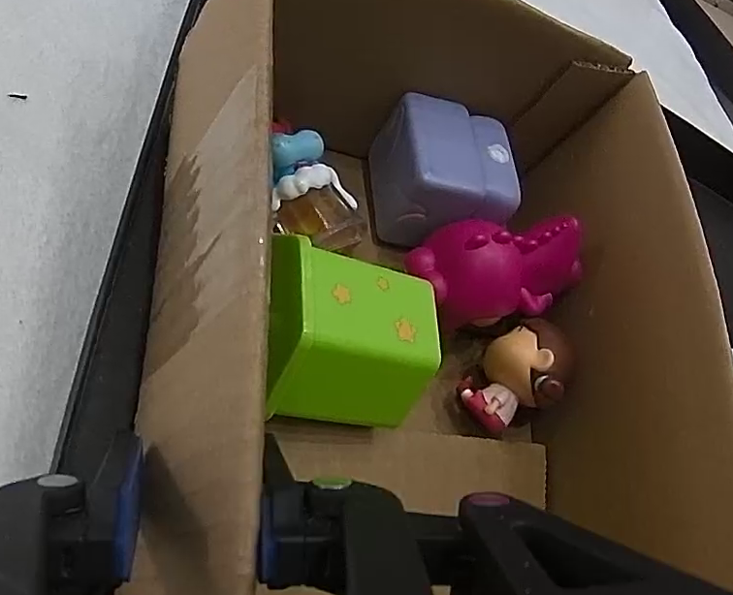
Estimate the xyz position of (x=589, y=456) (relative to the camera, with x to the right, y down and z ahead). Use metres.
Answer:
(0.082, 0.056, 0.248)

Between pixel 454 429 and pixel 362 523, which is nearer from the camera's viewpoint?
pixel 362 523

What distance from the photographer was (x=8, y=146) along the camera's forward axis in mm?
231

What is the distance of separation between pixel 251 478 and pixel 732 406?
155 mm

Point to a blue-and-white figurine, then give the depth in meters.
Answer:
[302, 169], 0.243 meters

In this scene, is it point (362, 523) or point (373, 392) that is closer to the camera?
point (362, 523)

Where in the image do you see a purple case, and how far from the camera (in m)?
(444, 169), 0.251 m

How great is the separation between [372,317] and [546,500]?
111 mm

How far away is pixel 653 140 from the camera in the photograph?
250mm

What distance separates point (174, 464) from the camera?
5.70 inches

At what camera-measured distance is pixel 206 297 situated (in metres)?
0.153

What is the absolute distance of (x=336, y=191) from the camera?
9.87 inches

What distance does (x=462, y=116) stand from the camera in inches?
10.58

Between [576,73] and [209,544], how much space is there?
0.218m

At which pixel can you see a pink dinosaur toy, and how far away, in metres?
(495,261), 0.247 metres

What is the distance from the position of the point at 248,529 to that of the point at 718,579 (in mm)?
150

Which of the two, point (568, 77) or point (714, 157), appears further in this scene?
point (714, 157)

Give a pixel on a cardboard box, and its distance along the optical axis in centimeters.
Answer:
(216,252), 15.4 centimeters

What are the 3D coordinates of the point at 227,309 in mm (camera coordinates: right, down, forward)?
(-27, 2, 141)

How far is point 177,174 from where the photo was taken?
0.636 feet

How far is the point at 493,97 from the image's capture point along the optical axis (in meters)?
0.272
